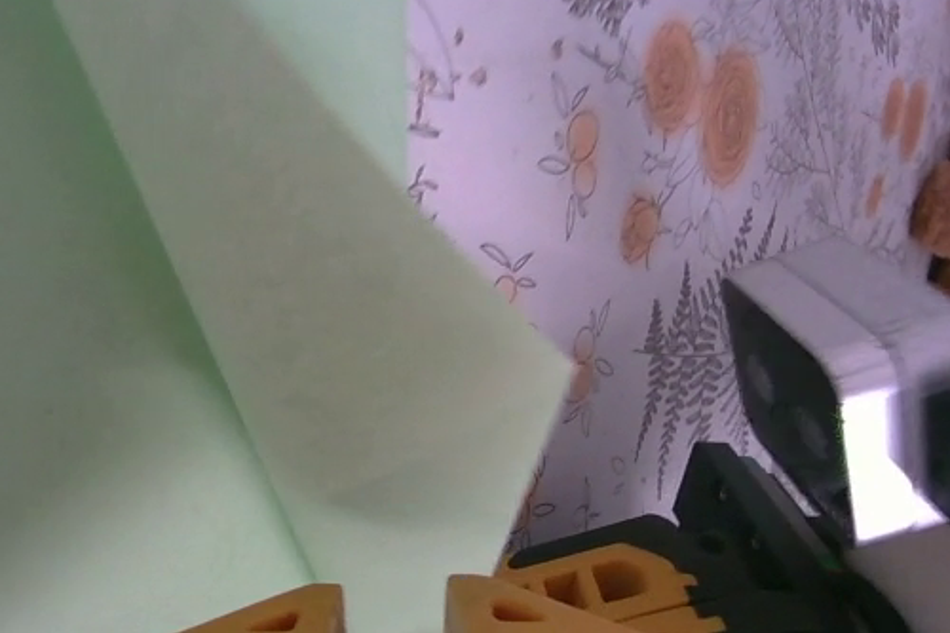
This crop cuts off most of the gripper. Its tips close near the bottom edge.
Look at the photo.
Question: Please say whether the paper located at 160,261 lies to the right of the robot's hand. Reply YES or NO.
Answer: NO.

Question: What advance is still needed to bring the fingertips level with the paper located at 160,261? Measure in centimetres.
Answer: Roughly 3.0cm ahead of the tips.

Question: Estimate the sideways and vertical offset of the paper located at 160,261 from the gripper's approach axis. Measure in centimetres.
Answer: The gripper should go 3.3cm to the left and 3.6cm up.

